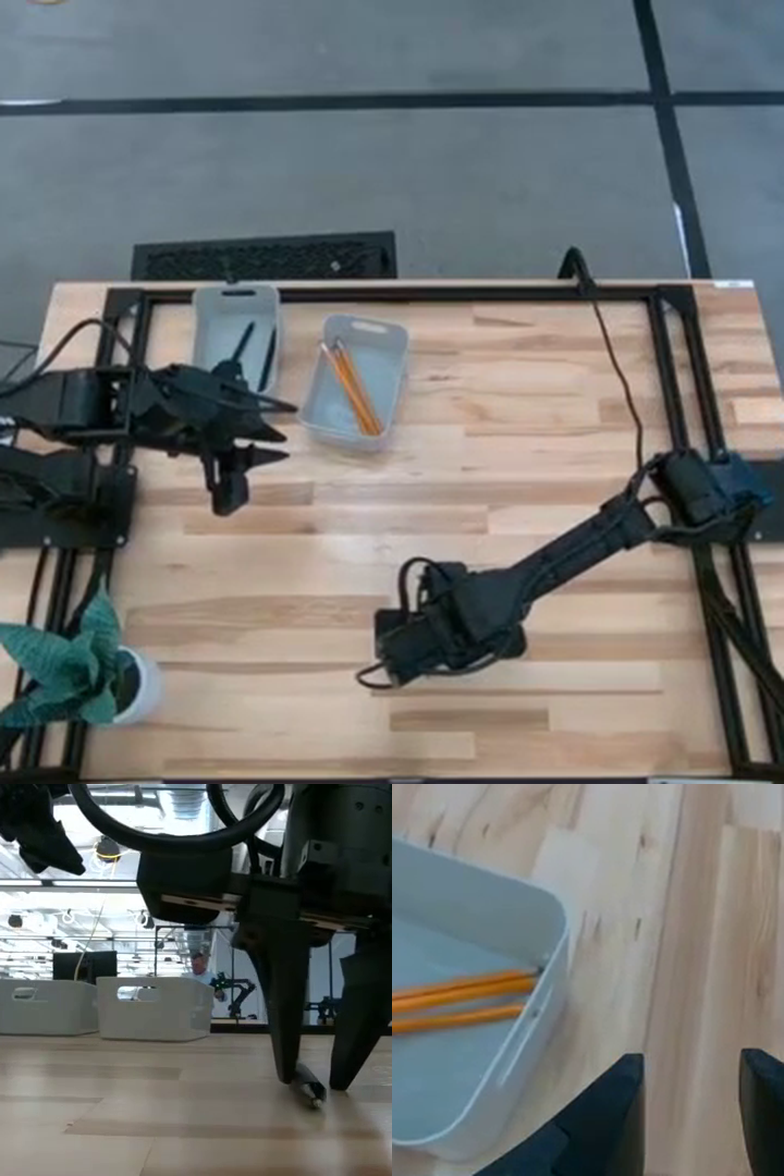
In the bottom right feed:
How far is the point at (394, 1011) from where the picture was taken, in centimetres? 30.3 centimetres
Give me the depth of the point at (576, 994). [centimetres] 33.9 centimetres
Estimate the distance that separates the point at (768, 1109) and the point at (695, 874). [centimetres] 31.6 centimetres
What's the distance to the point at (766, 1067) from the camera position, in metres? 0.094 metres
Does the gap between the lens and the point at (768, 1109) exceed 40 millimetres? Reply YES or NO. YES
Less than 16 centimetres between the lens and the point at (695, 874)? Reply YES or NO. NO
